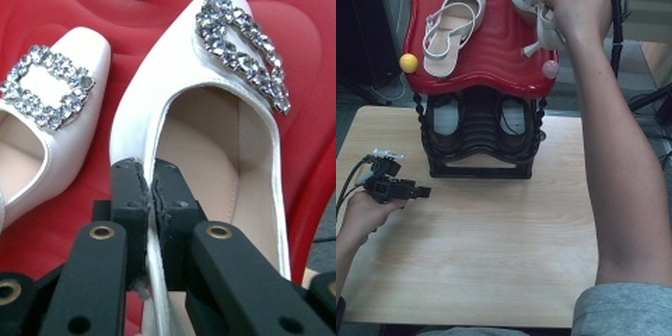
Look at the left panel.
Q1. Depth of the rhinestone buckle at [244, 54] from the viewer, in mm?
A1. Roughly 137 millimetres.

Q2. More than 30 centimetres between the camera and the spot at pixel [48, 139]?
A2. Nope.

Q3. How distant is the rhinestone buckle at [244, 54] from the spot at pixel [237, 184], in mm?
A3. Roughly 70 millimetres.

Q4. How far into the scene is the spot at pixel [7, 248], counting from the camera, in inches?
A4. Roughly 8.5 inches.

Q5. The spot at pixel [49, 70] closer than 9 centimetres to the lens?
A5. Nope.

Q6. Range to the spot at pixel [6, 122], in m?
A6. Roughly 0.204 metres.

